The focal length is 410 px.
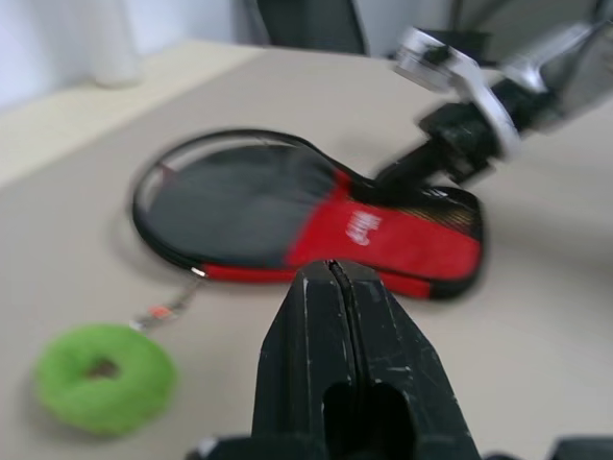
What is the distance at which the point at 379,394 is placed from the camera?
0.199 ft

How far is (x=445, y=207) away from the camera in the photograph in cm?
32.3

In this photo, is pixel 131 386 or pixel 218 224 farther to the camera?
pixel 218 224

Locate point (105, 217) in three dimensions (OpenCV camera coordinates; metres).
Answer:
(-0.173, -0.011, 0.349)

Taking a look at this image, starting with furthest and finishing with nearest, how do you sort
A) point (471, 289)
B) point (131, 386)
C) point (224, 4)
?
point (224, 4) → point (471, 289) → point (131, 386)

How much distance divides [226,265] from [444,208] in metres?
0.17

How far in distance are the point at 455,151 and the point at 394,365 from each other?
0.26 metres

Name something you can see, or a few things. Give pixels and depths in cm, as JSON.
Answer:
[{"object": "green ball", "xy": [103, 377], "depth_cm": 20.4}]

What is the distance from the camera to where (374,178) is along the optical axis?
33.6 cm

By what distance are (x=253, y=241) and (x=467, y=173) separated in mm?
166

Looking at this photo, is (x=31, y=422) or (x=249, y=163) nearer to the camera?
(x=31, y=422)

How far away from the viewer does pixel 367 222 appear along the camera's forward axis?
0.30 m

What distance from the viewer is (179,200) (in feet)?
1.10

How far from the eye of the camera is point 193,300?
27.1 cm

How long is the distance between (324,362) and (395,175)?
27.9 centimetres

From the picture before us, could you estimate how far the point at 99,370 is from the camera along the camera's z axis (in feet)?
0.68

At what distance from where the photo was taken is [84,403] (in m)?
0.19

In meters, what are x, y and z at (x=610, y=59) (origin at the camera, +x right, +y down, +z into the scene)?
(0.195, -0.109, 0.267)
